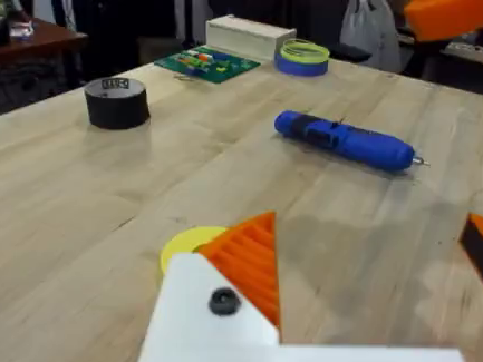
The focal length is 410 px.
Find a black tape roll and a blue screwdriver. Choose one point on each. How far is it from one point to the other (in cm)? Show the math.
Black tape roll: at (118, 103), depth ≈ 56.2 cm
Blue screwdriver: at (346, 140), depth ≈ 55.8 cm
Gap across the image ≈ 31.9 cm
Depth gap = 56.2 − 55.8 = 0.4 cm
Total distance = √(gap across the image² + depth gap²) = √(31.9² + 0.4²) = 31.9 cm
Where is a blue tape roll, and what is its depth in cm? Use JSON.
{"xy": [303, 69], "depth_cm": 84.1}
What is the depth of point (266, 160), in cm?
55.6
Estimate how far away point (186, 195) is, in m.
0.47
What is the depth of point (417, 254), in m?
0.43
